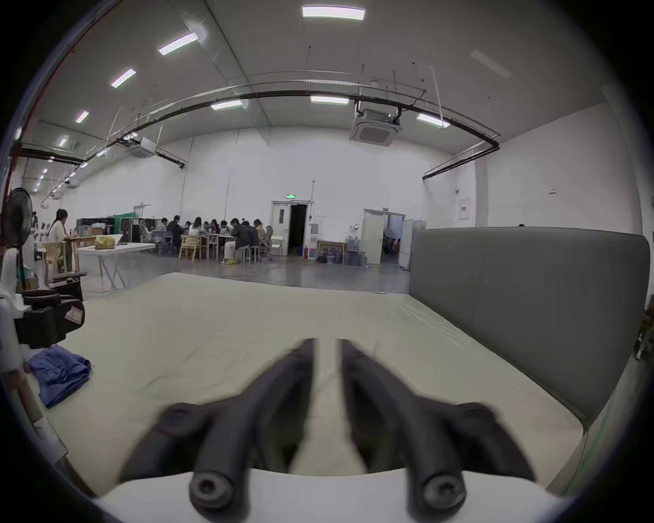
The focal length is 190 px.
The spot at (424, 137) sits 6.3 meters from the camera.
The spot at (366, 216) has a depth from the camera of 7.4 meters.
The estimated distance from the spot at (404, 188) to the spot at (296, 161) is 4.5 meters.
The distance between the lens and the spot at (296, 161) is 7.0 meters.
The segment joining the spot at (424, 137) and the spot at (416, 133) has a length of 0.4 meters.
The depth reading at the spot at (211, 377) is 0.4 meters.
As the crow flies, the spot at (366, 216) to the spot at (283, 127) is 5.1 meters.
